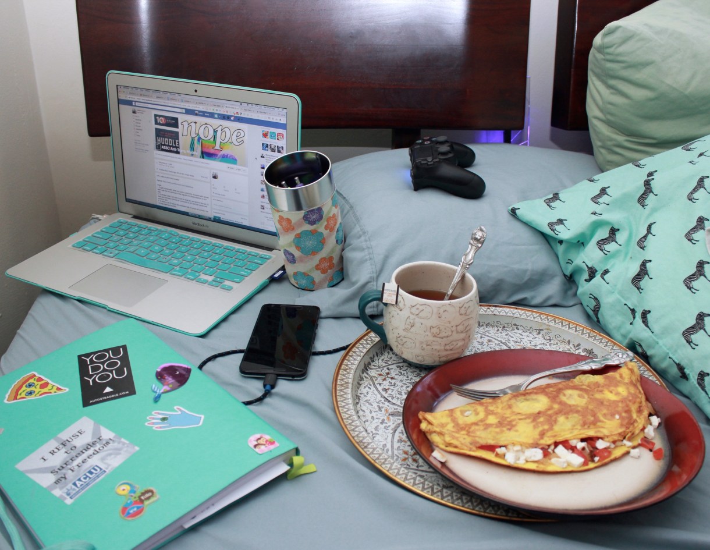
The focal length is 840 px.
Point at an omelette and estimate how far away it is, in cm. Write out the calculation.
Location: (551, 423)
Endpoints: (428, 436), (651, 412)
Size in the image = √((651 − 428)² + (436 − 412)²) = 224 px
True size ≈ 19.1 cm
Distance = focal length × true size / size in the image = 840 × 19.1 / 224 = 71.6 cm
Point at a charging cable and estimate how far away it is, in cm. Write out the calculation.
Location: (268, 378)
Endpoints: (197, 368), (349, 346)
Size in the image = √((349 − 197)² + (368 − 346)²) = 154 px
True size ≈ 15.0 cm
Distance = focal length × true size / size in the image = 840 × 15.0 / 154 = 81.8 cm
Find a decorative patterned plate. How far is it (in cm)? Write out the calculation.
Location: (392, 381)
Endpoints: (349, 437), (599, 333)
Size in the image = √((599 − 349)² + (437 − 333)²) = 271 px
True size ≈ 26.2 cm
Distance = focal length × true size / size in the image = 840 × 26.2 / 271 = 81.2 cm
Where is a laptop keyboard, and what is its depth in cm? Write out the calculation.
Location: (174, 253)
Endpoints: (73, 243), (256, 269)
Size in the image = √((256 − 73)² + (269 − 243)²) = 185 px
True size ≈ 23.3 cm
Distance = focal length × true size / size in the image = 840 × 23.3 / 185 = 105.8 cm
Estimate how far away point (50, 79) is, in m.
1.341
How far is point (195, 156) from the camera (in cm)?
106.9
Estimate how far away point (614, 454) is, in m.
0.696
